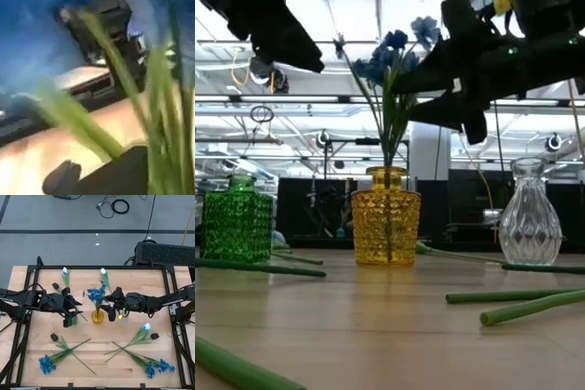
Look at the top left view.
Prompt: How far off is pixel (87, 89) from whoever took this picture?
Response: 59.3 cm

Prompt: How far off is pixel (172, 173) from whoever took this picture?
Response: 10.8 cm

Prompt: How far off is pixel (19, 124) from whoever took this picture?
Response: 59.3 cm

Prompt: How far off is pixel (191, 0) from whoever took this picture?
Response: 8.8 cm

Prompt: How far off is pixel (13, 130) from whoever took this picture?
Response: 58.6 cm

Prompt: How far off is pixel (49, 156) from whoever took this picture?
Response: 51.2 cm

